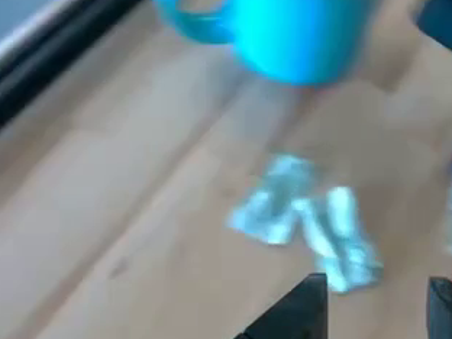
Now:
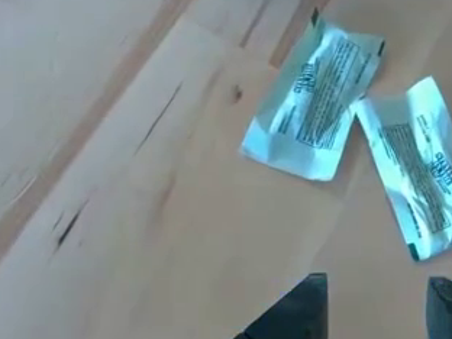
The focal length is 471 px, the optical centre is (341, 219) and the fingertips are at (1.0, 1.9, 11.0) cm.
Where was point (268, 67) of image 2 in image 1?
[247, 177]
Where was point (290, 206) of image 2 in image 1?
[257, 259]
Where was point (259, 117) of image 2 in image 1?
[241, 205]
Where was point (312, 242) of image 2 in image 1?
[270, 284]
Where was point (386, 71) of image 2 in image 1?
[318, 183]
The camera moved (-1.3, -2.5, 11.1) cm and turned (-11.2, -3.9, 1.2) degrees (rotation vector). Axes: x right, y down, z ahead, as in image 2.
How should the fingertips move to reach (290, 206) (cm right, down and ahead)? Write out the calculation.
In image 1: (257, 259)
Lens distortion: small
Corrected for the turn = (257, 259) rotated by (11.2, 3.9, -1.2) degrees = (290, 168)
Parallax in y = 168 - 206 = -38 px
Pixels from centre = 168 - 219 = -51 px
Depth = (focal length · move down - pixels from centre · move ahead) / parallax = (471 · (-2.5) - (-51) · 11.1) / (-38) = (-1177.5 - (-566.1)) / (-38) = -611.4 / (-38) = 16.1 cm
Right of the camera = (x - centre x) · depth / focal length = (290 - 341) · 16.1 / 471 = -1.7 cm
Down from the camera = (y - centre y) · depth / focal length = (206 - 219) · 16.1 / 471 = -0.4 cm
From the fingertips = (right, down, depth) - fingertips = (-1.7, -0.4, 16.1) - (1.0, 1.9, 11.0) = (-2.7, -2.3, 5.1) cm
Would the fingertips close on that exact spot? no
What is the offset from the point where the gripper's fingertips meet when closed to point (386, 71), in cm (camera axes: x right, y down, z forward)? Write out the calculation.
In image 1: (318, 183)
Lens distortion: small
Corrected for the turn = (318, 183) rotated by (11.2, 3.9, -1.2) degrees = (348, 88)
Parallax in x = 348 - 386 = -38 px
Pixels from centre = 348 - 341 = 7 px
Depth = (focal length · move right - pixels from centre · move ahead) / parallax = (471 · (-1.3) - 7 · 11.1) / (-38) = (-612.3 - 77.7) / (-38) = -690 / (-38) = 18.2 cm
Right of the camera = (x - centre x) · depth / focal length = (386 - 341) · 18.2 / 471 = 1.7 cm
Down from the camera = (y - centre y) · depth / focal length = (71 - 219) · 18.2 / 471 = -5.7 cm
From the fingertips = (right, down, depth) - fingertips = (1.7, -5.7, 18.2) - (1.0, 1.9, 11.0) = (0.7, -7.6, 7.2) cm
Would the fingertips close on that exact spot? no
